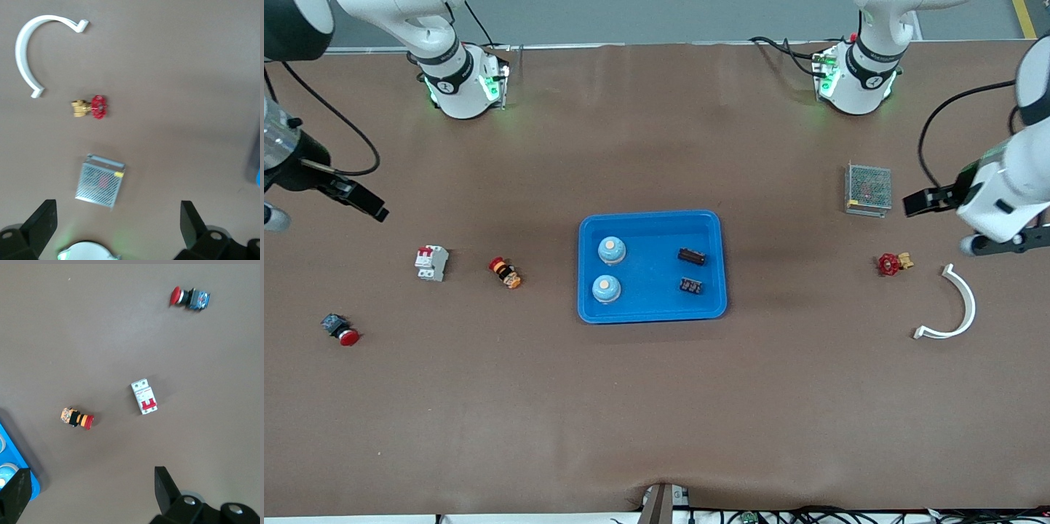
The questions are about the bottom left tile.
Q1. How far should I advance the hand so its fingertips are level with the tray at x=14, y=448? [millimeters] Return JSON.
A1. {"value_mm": 356}

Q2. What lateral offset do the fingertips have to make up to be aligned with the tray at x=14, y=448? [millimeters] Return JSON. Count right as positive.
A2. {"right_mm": -220}

